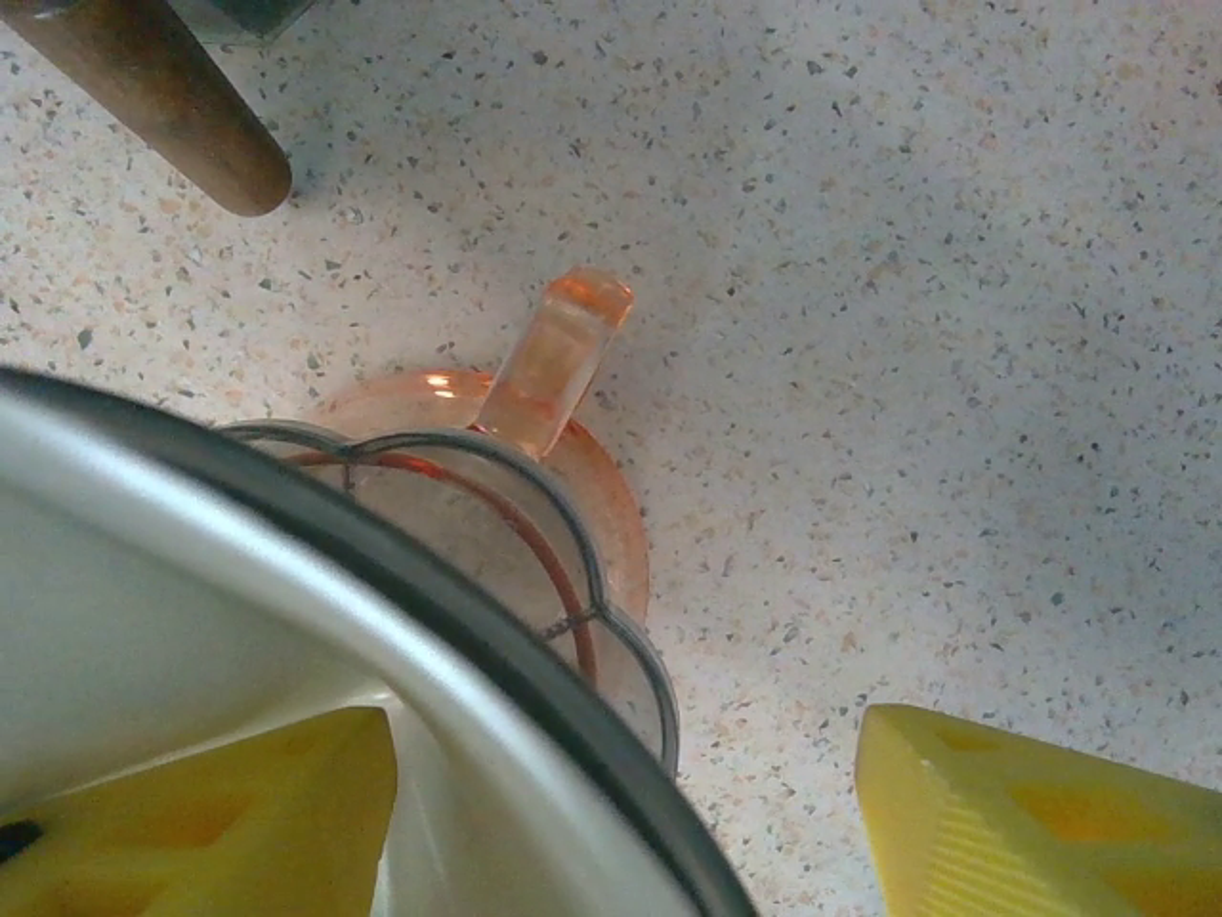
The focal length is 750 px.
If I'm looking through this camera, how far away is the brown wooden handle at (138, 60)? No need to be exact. 11cm
